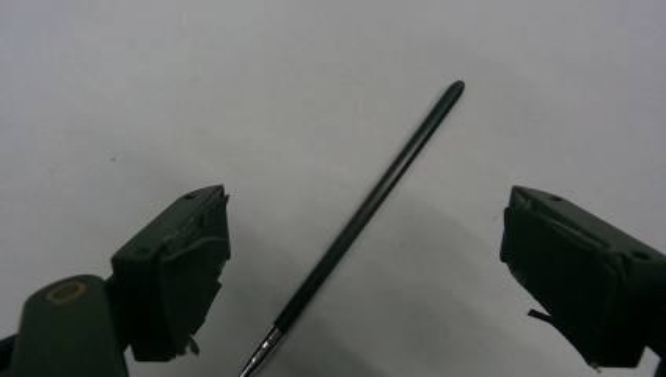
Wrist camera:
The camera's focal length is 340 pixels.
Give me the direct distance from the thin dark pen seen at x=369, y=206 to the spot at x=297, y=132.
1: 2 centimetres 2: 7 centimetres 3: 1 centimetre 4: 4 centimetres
4
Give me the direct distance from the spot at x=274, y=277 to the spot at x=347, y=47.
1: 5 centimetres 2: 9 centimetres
2
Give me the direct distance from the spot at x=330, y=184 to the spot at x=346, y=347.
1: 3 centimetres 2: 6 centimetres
2
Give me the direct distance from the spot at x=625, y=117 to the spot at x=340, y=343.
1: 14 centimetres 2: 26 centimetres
1
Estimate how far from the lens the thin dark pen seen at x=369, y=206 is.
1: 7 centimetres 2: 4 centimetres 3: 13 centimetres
3
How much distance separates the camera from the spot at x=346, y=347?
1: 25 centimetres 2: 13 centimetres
2
